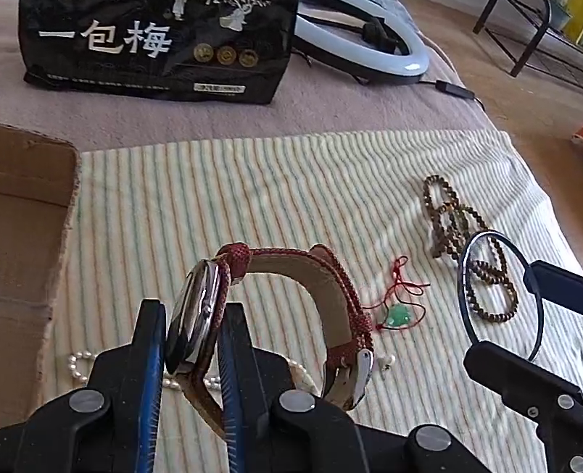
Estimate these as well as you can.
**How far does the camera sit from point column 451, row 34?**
166.5 centimetres

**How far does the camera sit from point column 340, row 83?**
48.4 centimetres

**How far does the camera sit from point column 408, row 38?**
58.1 centimetres

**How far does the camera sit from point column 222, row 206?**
32.4 centimetres

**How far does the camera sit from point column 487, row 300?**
37.2 centimetres

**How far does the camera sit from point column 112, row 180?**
30.0 centimetres

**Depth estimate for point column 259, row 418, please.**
8.1 centimetres

